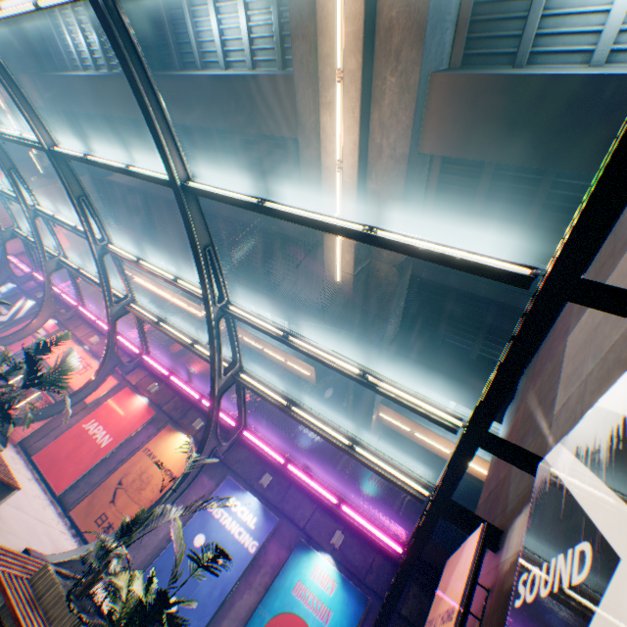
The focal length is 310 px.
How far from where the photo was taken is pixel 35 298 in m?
22.2

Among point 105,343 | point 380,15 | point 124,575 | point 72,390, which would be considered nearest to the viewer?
point 124,575

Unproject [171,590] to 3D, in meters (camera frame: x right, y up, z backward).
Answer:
(-4.40, -8.61, -9.75)

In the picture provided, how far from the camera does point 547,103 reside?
26.1ft

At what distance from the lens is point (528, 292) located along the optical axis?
13.5m

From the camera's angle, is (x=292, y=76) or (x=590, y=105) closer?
(x=590, y=105)

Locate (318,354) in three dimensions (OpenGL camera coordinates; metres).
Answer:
(0.14, -1.02, -7.89)

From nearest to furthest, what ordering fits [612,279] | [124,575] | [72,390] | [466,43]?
[124,575]
[612,279]
[466,43]
[72,390]

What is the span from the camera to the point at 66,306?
838 inches

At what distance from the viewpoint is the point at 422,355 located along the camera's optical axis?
15.6m

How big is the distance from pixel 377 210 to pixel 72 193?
11.1 metres

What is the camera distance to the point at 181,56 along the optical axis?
52.4 feet

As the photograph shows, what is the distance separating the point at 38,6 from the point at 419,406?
10760 mm

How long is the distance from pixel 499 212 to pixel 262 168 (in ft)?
38.9

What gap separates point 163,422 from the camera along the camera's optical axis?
47.0 ft

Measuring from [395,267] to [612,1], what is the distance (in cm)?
897

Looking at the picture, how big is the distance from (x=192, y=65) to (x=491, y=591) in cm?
2267

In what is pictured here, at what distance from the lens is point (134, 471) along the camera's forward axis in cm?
1256

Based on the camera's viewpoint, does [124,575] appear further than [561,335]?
No

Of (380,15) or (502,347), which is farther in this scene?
(502,347)

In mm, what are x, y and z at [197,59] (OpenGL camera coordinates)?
(-5566, 12189, -15031)

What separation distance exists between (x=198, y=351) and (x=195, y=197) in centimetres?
648

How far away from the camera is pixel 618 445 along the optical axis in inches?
87.2
